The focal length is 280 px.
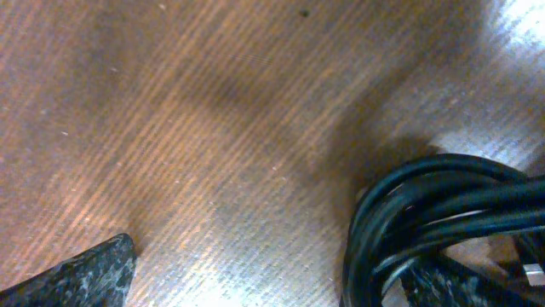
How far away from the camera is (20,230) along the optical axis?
0.331 ft

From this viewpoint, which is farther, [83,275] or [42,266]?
[42,266]

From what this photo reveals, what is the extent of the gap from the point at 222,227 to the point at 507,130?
3.97 inches

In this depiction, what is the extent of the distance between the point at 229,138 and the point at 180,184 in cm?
2.4

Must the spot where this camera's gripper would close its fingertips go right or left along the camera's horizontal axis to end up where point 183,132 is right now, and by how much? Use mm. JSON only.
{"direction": "left", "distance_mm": 29}

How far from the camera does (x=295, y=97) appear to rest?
8.9 cm

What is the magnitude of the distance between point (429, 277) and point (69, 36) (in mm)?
133

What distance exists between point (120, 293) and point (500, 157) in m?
0.130

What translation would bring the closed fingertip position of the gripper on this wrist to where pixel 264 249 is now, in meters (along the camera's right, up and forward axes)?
(-0.002, -0.001, 0.005)

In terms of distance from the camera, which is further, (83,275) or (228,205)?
(228,205)

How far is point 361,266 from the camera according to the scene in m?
0.085

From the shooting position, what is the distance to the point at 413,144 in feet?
0.298

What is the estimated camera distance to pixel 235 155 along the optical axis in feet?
0.305

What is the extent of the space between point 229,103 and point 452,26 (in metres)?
0.073

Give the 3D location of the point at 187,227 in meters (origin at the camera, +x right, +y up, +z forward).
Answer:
(-0.031, -0.026, 0.099)

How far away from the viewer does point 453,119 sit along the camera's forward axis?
0.089 meters

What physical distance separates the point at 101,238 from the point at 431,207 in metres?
0.113

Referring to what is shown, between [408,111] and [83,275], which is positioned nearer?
[83,275]

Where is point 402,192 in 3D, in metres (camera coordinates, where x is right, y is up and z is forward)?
(0.039, -0.012, 0.084)

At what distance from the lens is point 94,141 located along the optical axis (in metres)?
0.093

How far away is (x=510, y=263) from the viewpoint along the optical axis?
0.098m

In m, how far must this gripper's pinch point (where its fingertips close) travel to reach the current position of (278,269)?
0.011

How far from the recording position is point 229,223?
9.8 centimetres

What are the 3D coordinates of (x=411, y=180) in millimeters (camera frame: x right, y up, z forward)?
(43, -8, 85)
